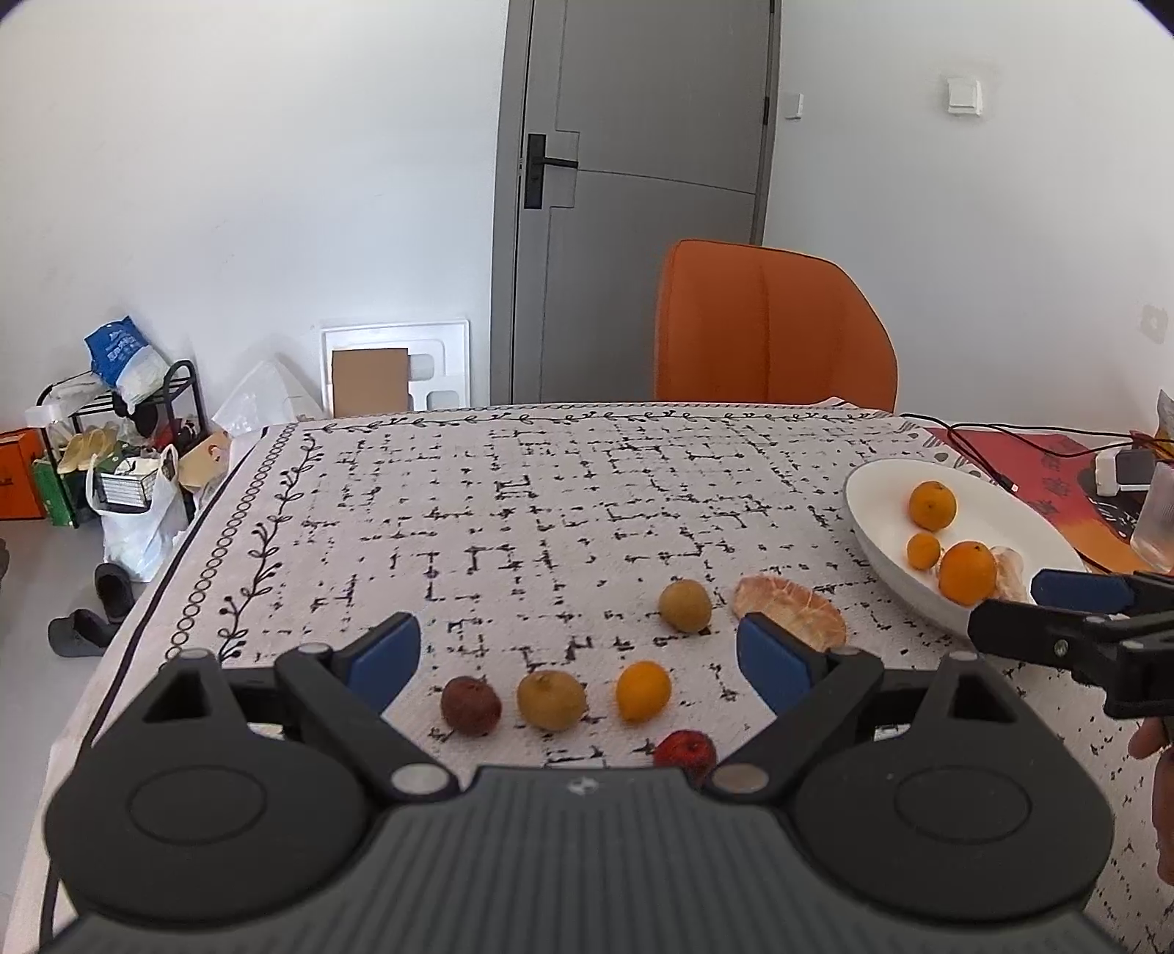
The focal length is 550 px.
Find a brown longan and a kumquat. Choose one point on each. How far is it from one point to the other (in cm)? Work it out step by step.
Brown longan: at (684, 604), depth ≈ 26.1 cm
Kumquat: at (644, 690), depth ≈ 21.4 cm
Difference across the image ≈ 3.6 cm
Depth difference = 26.1 - 21.4 = 4.7 cm
Straight-line distance = √(difference across the image² + depth difference²) = √(3.6² + 4.7²) = 5.9 cm
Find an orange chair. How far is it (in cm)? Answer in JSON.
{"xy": [771, 331], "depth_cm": 83.0}
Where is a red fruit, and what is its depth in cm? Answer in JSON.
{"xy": [684, 751], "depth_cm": 18.7}
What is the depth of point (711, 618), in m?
0.28
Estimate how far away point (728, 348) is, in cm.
77.4
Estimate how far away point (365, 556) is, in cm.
29.8
